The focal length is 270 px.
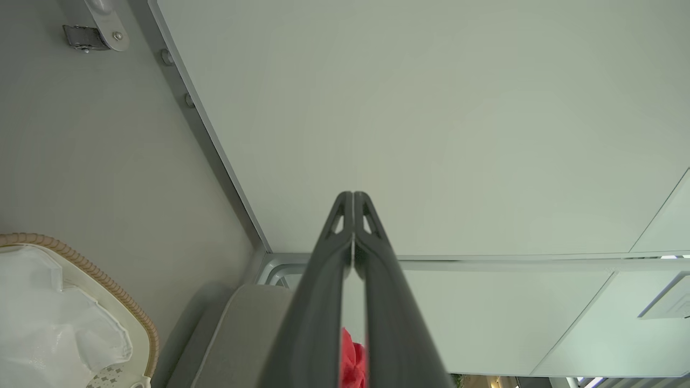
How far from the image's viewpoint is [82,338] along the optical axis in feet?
1.159

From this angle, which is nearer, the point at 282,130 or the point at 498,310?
the point at 282,130

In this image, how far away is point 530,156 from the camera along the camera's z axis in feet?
1.878

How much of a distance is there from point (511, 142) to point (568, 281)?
0.563 m

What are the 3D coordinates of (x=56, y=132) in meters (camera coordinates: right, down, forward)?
(-0.454, -0.082, 0.383)

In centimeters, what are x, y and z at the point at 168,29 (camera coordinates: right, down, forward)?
(-35.9, -31.6, 51.3)

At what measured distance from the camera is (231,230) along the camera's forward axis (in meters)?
0.821

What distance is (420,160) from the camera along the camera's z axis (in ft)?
2.058

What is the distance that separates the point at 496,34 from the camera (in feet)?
1.465

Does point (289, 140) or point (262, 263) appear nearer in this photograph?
point (289, 140)

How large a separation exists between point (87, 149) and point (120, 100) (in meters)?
0.120

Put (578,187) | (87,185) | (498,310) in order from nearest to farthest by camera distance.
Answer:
(87,185)
(578,187)
(498,310)

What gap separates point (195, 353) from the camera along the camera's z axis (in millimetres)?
583

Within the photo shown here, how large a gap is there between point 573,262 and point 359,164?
2.294 ft

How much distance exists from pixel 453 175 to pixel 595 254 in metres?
0.516

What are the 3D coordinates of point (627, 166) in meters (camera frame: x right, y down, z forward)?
(0.622, -0.040, 0.547)

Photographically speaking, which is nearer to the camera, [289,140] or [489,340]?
[289,140]

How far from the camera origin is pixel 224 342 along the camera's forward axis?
572 mm

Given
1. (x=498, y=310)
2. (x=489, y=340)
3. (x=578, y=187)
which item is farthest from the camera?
(x=489, y=340)

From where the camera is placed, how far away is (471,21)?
441 mm

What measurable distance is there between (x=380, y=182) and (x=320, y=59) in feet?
1.068

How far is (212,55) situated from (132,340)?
1.746ft

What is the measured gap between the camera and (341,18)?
470 mm
